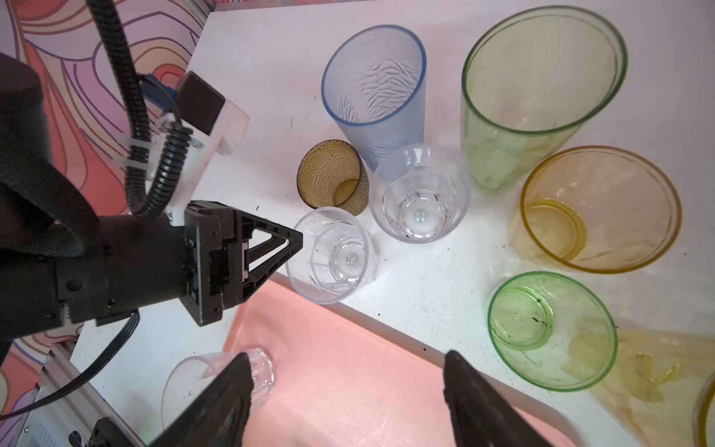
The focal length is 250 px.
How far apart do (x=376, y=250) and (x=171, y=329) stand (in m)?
0.344

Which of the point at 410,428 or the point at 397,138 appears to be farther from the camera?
the point at 410,428

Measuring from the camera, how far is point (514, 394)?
0.233 metres

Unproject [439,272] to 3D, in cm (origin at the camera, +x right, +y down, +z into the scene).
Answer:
(10.6, 5.1, 27.6)

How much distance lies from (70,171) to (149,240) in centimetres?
48.6

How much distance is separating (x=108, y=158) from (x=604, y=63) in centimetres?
70.8

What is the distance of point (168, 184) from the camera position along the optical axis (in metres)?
0.129

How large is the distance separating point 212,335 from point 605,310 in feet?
1.392

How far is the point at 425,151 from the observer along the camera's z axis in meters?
0.226

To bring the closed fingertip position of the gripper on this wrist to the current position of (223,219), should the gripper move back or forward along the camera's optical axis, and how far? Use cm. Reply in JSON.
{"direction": "forward", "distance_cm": 7.1}

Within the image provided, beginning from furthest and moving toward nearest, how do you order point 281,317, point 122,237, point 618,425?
1. point 281,317
2. point 618,425
3. point 122,237

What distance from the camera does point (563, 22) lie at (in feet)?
0.508

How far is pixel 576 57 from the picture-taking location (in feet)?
0.518

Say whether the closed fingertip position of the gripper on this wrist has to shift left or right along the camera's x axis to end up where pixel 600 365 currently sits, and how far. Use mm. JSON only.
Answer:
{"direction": "right", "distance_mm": 171}

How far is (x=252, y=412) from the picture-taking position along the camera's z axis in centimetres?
30.7

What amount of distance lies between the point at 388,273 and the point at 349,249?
0.182 ft

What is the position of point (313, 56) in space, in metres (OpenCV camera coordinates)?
(-0.048, -0.252, 0.406)

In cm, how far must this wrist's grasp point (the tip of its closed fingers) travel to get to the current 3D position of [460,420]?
4.3

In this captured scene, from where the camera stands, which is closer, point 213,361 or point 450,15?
point 213,361

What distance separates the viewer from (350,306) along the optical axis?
0.992 ft

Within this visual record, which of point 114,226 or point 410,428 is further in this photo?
point 410,428

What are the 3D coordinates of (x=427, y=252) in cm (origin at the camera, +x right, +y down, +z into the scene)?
(9.6, 3.2, 28.5)

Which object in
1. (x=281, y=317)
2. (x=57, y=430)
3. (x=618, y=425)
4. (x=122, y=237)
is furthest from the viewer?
(x=57, y=430)

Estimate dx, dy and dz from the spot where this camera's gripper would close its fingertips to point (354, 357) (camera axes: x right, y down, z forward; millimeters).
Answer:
(14, 93, 192)

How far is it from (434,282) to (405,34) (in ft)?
0.720

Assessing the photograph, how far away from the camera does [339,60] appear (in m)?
0.211

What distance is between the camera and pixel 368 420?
26.8 centimetres
